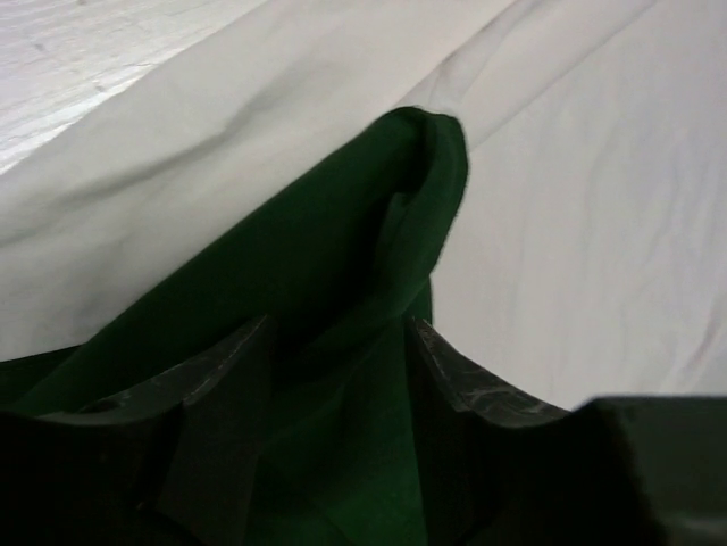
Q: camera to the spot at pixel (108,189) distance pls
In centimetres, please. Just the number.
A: 15.0
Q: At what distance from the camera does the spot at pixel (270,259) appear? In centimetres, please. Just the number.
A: 16.0
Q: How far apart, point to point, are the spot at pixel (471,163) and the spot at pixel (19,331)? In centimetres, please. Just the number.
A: 19.2
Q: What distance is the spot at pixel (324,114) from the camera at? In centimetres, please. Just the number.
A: 17.7
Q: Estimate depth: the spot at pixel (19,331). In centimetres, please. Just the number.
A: 14.3
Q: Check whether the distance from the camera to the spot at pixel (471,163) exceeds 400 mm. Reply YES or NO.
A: NO.
